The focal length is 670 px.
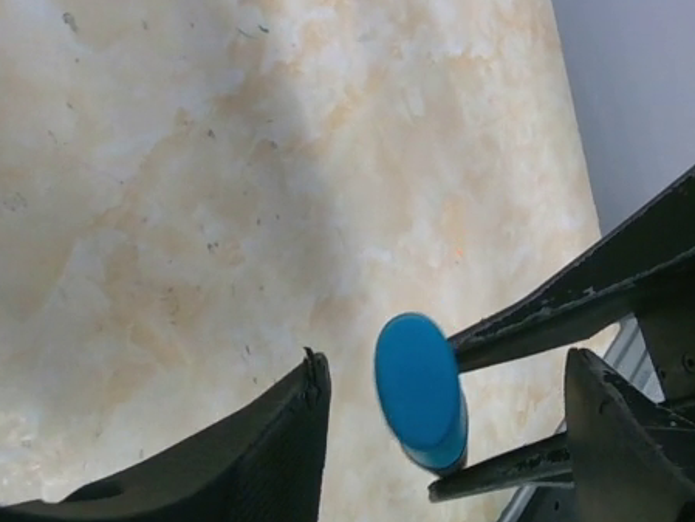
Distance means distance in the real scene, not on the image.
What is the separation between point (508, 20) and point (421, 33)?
4.21 inches

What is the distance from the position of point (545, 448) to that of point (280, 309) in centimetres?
14.2

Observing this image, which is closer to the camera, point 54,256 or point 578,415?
point 578,415

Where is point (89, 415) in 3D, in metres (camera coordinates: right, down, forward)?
(-0.078, 0.047, 0.217)

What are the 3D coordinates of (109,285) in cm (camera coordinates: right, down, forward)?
(-7.4, 0.8, 22.4)

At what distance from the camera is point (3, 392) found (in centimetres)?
20.0

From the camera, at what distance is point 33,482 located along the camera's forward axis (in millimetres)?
204

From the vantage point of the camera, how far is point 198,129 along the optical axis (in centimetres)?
25.3

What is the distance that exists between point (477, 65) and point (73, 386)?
293 mm

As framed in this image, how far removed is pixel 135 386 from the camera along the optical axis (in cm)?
22.8

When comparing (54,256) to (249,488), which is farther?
(54,256)

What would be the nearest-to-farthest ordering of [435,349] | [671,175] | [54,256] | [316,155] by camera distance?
[435,349] → [54,256] → [316,155] → [671,175]

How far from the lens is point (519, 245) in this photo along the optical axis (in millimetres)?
427

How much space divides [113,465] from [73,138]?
10.2 centimetres

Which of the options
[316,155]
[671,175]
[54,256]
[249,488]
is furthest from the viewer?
[671,175]

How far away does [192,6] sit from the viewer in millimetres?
254

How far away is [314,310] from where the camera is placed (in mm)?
290

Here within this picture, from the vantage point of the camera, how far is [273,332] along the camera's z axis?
10.69 inches

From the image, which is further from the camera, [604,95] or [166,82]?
[604,95]

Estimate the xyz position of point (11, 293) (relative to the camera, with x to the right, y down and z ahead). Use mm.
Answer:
(-93, 9, 203)

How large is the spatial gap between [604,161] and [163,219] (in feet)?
1.486

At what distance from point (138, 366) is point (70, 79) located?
0.301 feet

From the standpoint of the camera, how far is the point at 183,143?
24.7cm
